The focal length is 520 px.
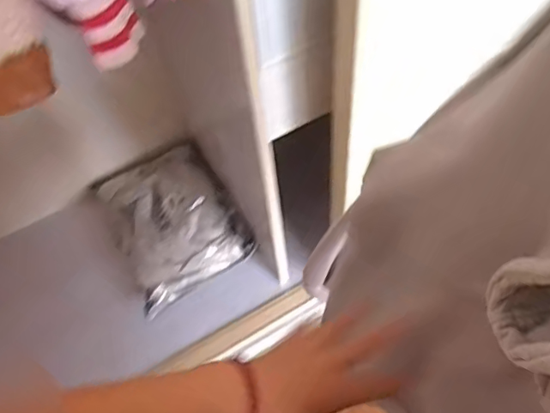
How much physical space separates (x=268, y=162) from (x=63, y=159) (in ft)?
2.131

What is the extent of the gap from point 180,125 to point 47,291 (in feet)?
2.128

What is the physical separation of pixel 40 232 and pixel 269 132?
3.018ft

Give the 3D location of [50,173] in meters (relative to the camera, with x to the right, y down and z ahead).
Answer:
(-0.553, -0.083, 1.316)

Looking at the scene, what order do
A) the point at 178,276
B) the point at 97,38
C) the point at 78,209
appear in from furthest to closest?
1. the point at 78,209
2. the point at 178,276
3. the point at 97,38

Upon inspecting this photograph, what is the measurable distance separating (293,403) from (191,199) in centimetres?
94.3

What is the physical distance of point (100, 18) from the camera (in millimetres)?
459

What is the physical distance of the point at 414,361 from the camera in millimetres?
578

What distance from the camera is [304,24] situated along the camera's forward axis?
2.277 feet

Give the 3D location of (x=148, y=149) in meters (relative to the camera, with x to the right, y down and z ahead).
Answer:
(-0.334, -0.149, 1.391)

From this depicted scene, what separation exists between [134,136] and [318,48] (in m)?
0.748

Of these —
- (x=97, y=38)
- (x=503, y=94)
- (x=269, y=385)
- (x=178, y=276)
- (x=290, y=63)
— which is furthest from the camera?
(x=178, y=276)

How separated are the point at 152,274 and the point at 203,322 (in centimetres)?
17.0

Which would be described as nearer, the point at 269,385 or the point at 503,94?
the point at 503,94

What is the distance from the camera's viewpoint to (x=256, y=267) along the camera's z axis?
4.162 feet

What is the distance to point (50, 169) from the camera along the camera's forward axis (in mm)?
1304

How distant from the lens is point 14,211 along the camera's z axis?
1.361 meters

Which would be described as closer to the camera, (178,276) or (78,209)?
(178,276)

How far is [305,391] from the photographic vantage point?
404mm

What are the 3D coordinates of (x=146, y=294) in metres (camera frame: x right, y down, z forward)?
(-0.298, 0.205, 1.226)

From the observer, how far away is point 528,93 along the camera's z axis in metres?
0.316

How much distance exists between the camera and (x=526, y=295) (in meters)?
0.328

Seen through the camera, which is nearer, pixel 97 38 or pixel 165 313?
pixel 97 38
